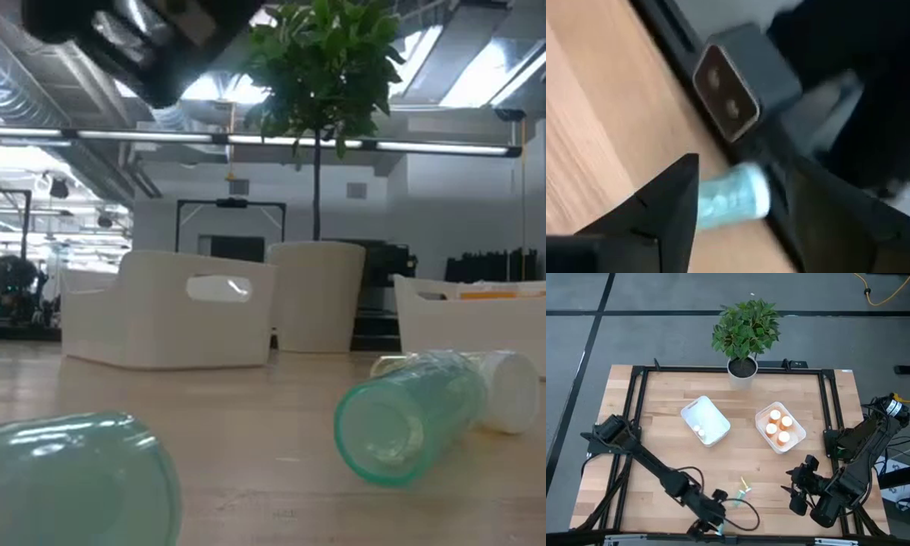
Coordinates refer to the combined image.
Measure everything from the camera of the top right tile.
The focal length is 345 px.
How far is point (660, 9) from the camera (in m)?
0.222
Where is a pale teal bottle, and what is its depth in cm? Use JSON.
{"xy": [732, 196], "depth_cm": 16.4}
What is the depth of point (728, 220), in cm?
16.5
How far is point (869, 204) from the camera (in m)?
0.072
